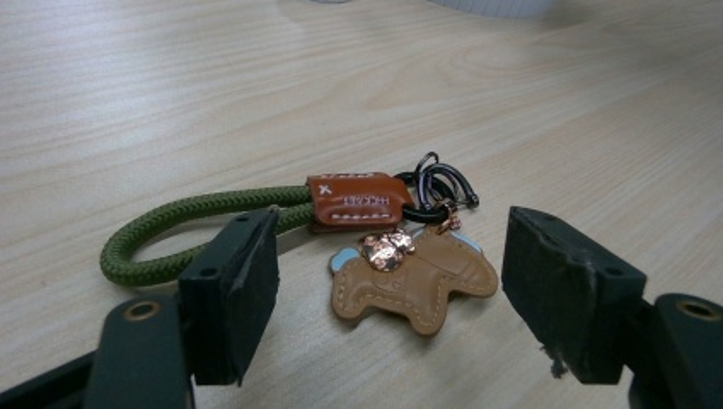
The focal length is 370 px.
Camera distance of the spot at pixel (169, 271)? Roughly is fine.
~4 inches
I want to know how far the spot at pixel (505, 55) is from the camera. Roughly is fine.
~10 inches
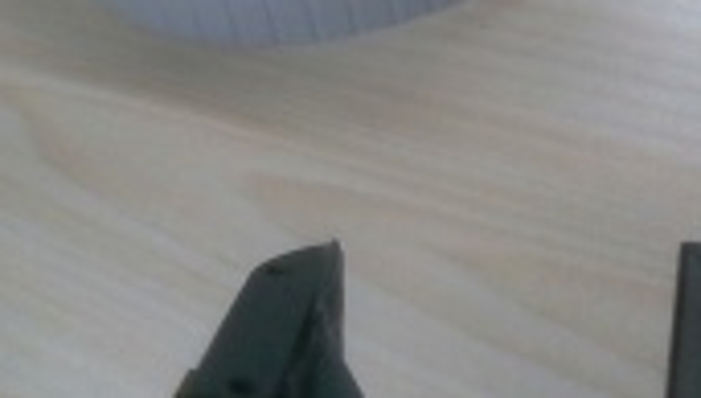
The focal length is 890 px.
Camera distance of the spot at pixel (108, 14)? Roughly is fine.
~10 inches
I want to know how far the spot at pixel (694, 121) is from the camera. Roughly is fine.
~7 inches
